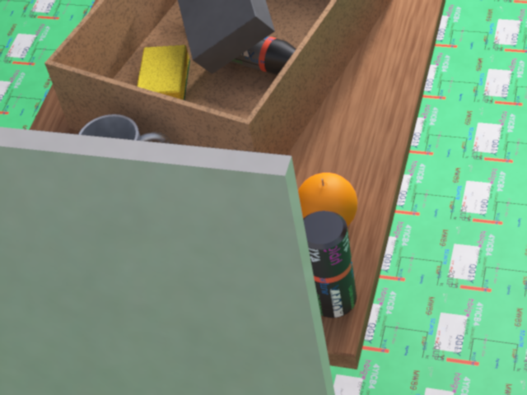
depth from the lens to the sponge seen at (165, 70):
1.6 m
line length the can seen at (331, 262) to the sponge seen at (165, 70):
0.5 m
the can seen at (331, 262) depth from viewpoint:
1.2 m
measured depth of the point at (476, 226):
2.3 m
